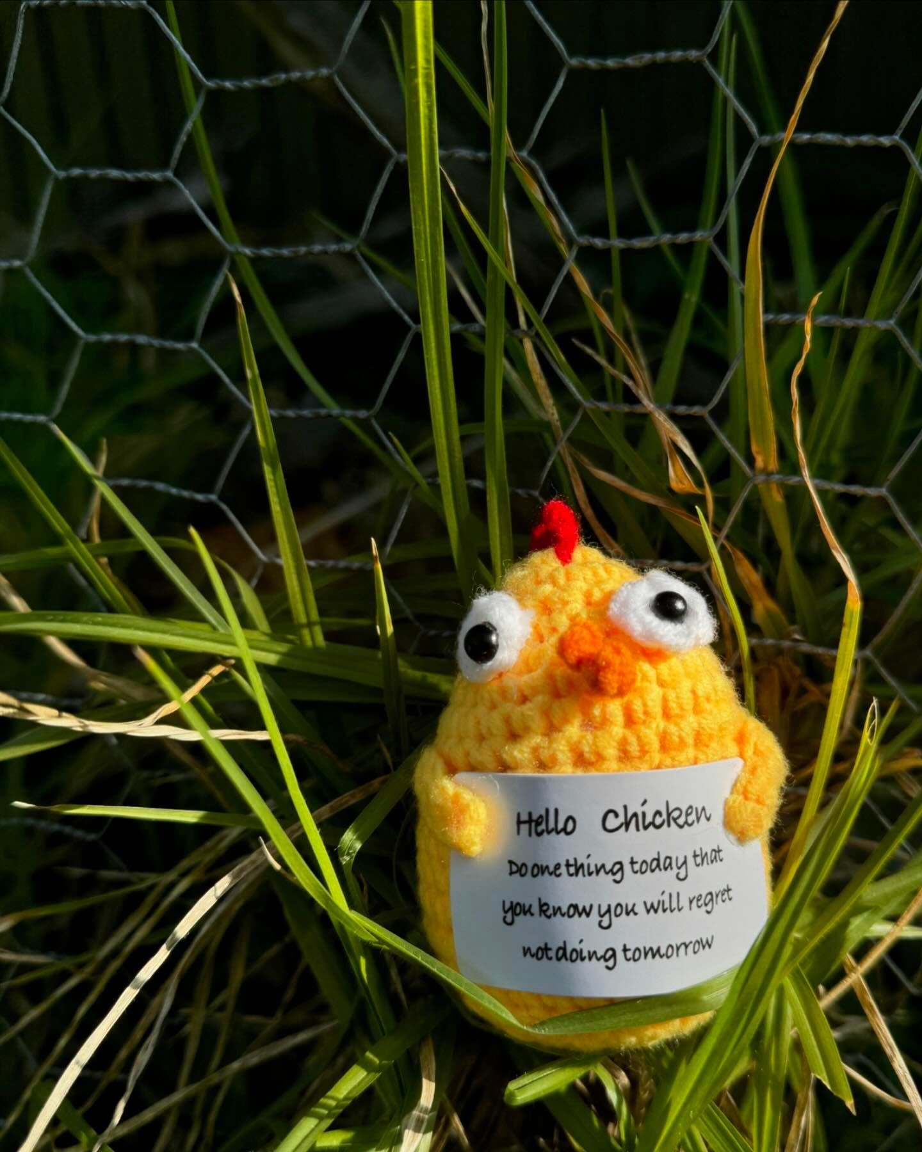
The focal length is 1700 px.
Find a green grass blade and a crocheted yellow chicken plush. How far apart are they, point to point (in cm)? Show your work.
Green grass blade: pixel (299, 802), depth: about 24.7 cm
Crocheted yellow chicken plush: pixel (576, 717), depth: about 24.6 cm
Difference across the image: about 4.2 cm
Depth difference = 24.7 - 24.6 = 0.1 cm
Total distance = sqrt(difference across the image^2 + depth difference^2) = sqrt(4.2^2 + 0.1^2) = 4.2 cm
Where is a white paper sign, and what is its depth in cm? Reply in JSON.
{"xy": [607, 884], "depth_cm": 24.8}
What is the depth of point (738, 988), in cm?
24.5
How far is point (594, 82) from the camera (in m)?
0.33
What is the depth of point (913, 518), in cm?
33.1
